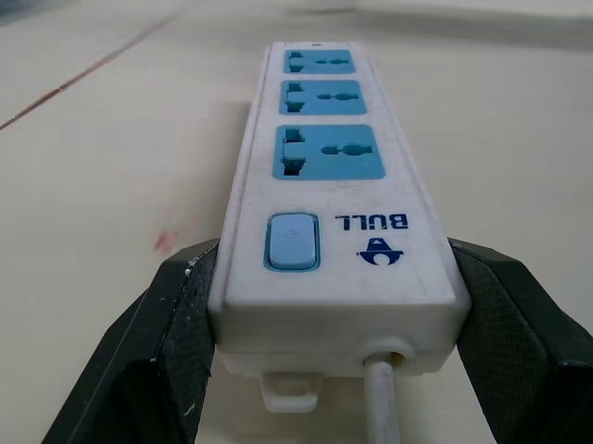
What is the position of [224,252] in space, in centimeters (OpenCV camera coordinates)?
(-1.7, 0.7, 8.8)

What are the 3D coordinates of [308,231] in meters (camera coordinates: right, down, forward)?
(0.003, 0.002, 0.090)

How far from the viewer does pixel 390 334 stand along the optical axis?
8.1 cm

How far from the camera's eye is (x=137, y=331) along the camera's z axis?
0.202ft

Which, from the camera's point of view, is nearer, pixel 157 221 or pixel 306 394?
pixel 306 394

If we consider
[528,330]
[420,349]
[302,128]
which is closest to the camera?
[528,330]

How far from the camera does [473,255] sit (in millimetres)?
78

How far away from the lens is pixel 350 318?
0.257 ft

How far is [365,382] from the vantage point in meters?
0.083

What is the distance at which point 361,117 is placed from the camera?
0.436 ft

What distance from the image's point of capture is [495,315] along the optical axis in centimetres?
6.9

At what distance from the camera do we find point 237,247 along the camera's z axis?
0.288ft

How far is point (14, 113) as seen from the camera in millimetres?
199

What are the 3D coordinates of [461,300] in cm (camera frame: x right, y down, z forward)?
(3.5, 1.6, 7.6)

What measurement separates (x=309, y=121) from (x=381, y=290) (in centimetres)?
7.3

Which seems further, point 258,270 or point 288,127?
point 288,127

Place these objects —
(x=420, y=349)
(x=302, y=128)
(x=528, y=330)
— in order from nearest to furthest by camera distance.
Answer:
(x=528, y=330) < (x=420, y=349) < (x=302, y=128)

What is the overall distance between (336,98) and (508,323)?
0.109 m

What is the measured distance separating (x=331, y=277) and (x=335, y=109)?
7.9 centimetres

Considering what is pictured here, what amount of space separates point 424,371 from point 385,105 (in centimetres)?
9.6

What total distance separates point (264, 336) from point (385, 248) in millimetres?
35

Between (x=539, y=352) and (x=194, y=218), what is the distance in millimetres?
117
